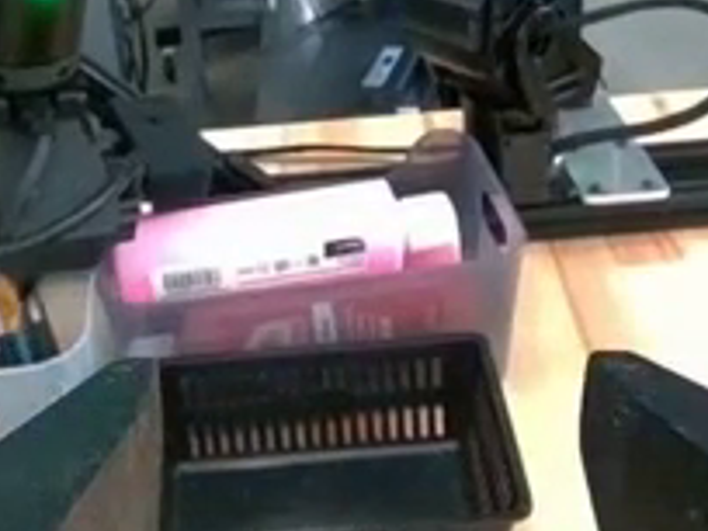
[request] the spot at pixel [619, 296] vs the spot at pixel [345, 12], which is further away
[reply] spot at pixel [345, 12]
[request] the spot at pixel [189, 439] vs the spot at pixel [237, 189], which is further away
[reply] spot at pixel [237, 189]
[request] the spot at pixel [362, 15] vs the spot at pixel [12, 407], which is further away
[reply] spot at pixel [362, 15]
[request] What's the camera's distance to the spot at pixel [300, 64]? (in centimeters) A rough figure will do. Just the number.
[reply] 248
[request] Distance between the spot at pixel [619, 296] and the spot at pixel [237, 189] please
(in centimeters) A rough figure will do. Just the number.
[reply] 21
[request] Please give distance of the spot at pixel [345, 12] from the spot at pixel [362, 15]. (in centimeters) A rough figure will do. Just the number.
[reply] 4
